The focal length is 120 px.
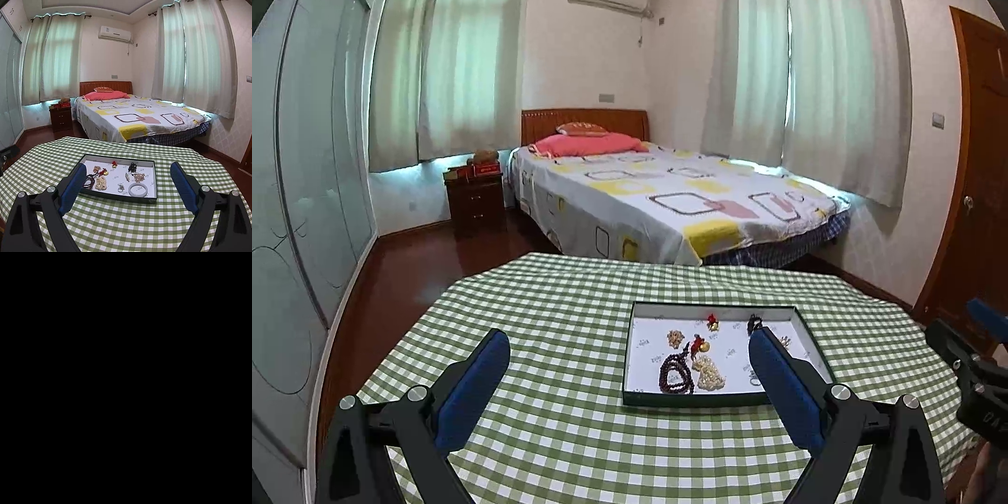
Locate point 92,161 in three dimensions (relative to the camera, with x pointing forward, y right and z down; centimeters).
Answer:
(53.2, -16.1, 16.9)

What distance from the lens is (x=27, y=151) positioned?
1380mm

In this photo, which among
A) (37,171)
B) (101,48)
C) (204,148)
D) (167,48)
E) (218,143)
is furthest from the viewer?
(101,48)

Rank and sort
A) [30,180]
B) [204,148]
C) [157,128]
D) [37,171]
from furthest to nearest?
[204,148]
[157,128]
[37,171]
[30,180]

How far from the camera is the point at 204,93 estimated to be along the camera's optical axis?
136.9cm

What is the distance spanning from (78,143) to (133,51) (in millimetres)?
2972

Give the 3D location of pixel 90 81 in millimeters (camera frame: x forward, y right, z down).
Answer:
(2557, -818, -1050)

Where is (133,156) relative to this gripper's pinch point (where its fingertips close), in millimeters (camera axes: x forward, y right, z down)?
(446, 32, 108)

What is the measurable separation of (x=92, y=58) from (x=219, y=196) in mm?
2987

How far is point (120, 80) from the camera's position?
9.645 ft

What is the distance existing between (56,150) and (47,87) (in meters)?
2.036

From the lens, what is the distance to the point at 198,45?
1.221m

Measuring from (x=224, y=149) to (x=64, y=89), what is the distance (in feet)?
10.165

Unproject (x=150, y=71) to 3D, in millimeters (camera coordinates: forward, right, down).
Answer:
(2399, 527, -1224)

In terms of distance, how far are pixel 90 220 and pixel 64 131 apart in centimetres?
218.4

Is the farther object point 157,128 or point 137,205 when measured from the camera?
point 157,128

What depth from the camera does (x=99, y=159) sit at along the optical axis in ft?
1.747

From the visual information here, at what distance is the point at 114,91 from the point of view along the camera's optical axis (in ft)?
8.144

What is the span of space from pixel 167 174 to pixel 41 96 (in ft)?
8.380

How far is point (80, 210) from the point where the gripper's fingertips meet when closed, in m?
0.302

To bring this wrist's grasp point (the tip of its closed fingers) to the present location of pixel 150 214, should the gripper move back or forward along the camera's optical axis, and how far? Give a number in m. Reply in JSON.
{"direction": "forward", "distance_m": 0.154}

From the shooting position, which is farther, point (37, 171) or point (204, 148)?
point (204, 148)

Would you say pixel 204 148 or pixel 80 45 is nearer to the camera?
pixel 204 148

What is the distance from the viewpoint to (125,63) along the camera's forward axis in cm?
284.4

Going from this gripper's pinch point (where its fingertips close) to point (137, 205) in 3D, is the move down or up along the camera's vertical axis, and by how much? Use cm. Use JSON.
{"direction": "down", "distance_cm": 20.7}

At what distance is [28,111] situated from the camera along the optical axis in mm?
1933

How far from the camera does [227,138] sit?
1.196 m
